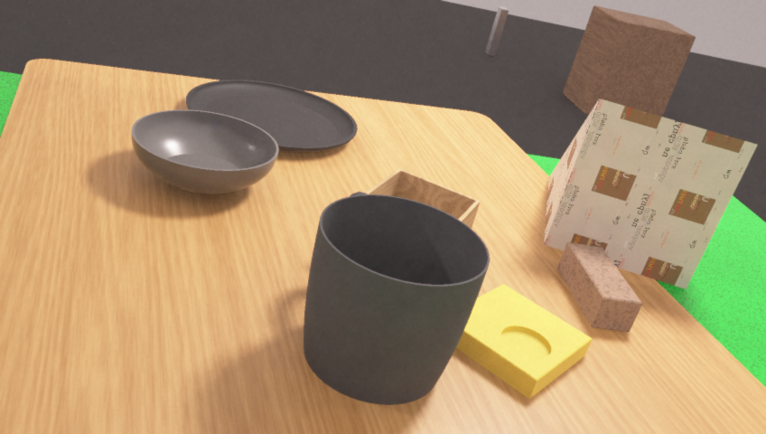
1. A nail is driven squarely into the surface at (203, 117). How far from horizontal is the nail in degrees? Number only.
8
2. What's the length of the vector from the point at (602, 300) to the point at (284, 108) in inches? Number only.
13
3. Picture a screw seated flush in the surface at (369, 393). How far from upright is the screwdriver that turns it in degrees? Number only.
80
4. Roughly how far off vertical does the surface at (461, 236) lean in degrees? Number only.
0
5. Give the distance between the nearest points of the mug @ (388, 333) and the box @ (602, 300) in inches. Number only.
4
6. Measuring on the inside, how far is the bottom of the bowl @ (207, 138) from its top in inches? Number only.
1
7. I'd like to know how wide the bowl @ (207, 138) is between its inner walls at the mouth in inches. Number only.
3
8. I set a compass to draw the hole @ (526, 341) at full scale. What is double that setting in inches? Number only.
1
